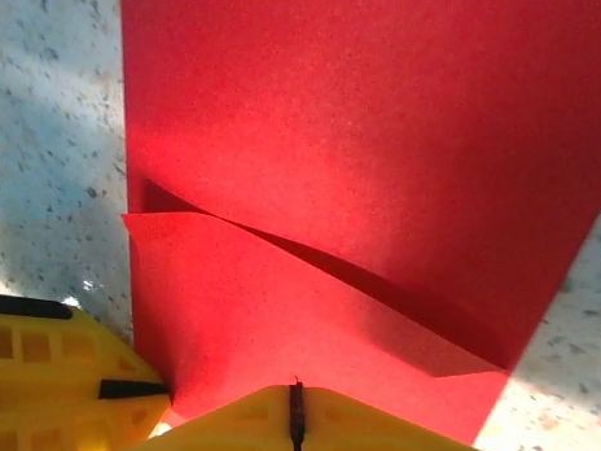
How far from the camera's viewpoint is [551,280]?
86mm

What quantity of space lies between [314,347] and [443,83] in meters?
0.067

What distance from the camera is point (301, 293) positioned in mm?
114

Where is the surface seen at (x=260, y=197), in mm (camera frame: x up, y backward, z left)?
(6, -110, 9)

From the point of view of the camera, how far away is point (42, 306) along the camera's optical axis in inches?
5.70

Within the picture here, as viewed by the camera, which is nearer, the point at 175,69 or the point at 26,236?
the point at 175,69

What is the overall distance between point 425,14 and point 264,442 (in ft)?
0.223

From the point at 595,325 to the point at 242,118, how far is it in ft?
0.246

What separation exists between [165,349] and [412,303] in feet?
0.263

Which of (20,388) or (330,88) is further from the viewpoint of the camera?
(20,388)

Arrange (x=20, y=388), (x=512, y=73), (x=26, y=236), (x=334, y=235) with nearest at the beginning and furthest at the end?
(x=512, y=73) < (x=334, y=235) < (x=20, y=388) < (x=26, y=236)

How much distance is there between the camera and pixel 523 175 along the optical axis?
0.082 m

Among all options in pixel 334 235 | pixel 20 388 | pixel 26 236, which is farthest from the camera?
pixel 26 236

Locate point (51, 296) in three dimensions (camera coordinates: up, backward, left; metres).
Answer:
(-0.024, -0.173, 0.086)

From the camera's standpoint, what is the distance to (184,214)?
0.122 meters

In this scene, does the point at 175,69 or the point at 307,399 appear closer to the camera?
the point at 307,399

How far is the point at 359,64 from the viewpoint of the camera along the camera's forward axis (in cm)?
8.8

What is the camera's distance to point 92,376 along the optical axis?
0.140m

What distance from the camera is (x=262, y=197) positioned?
110 millimetres

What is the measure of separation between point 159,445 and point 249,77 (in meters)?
0.067

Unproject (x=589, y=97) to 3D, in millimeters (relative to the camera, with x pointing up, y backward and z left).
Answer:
(18, -73, -42)

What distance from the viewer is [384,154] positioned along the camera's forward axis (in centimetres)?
9.2

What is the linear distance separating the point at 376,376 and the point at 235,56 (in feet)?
0.245
